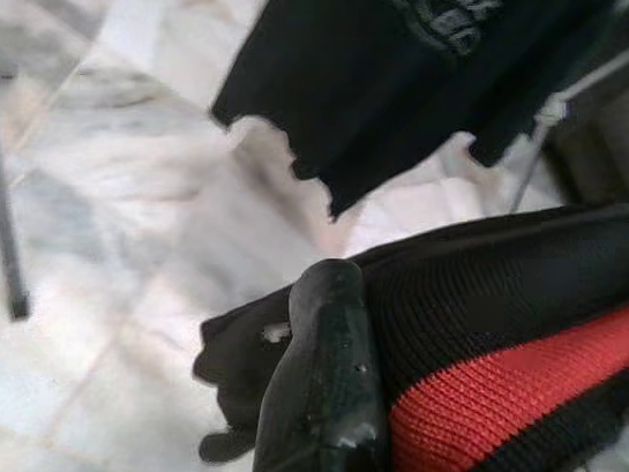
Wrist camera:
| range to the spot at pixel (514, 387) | 6.5cm |
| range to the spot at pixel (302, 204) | 102.8cm |
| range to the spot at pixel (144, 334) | 78.6cm |
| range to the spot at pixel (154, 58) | 101.8cm |
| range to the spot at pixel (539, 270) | 9.2cm |
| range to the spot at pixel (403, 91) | 65.9cm |
